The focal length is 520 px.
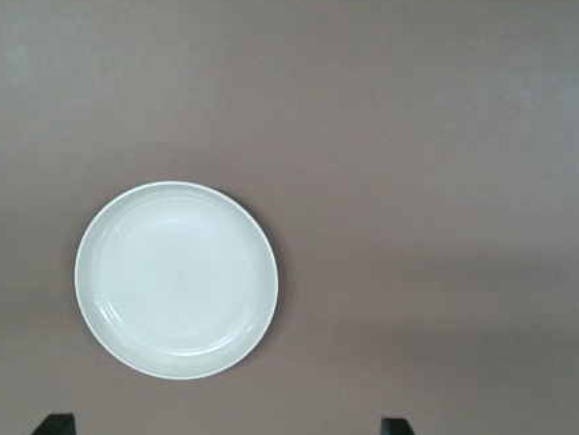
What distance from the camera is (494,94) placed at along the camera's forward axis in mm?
495

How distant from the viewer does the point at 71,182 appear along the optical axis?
0.505m

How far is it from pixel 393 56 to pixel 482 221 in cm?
17.9

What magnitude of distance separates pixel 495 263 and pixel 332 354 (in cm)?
18.7

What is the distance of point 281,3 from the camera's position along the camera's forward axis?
0.482 meters

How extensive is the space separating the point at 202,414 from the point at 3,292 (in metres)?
0.245

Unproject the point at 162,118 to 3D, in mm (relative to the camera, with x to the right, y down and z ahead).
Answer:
(-122, -95, 496)

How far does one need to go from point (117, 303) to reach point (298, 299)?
0.186 meters

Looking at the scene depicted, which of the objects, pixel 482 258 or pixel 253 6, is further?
pixel 482 258

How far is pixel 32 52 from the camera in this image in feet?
1.596

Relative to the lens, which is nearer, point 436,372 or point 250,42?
point 250,42

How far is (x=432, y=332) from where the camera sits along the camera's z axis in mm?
529

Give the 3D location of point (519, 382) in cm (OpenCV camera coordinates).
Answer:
(23.8, 17.1, 53.7)

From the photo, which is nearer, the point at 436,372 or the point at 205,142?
the point at 205,142

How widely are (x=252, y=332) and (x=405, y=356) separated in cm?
16.1

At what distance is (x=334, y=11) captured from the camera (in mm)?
483

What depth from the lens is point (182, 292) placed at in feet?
1.698

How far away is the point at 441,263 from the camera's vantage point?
1.700 feet

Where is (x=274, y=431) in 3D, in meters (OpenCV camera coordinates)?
(-0.016, 0.230, 0.545)

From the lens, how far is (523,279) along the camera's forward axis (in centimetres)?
52.1

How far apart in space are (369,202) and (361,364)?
168 millimetres
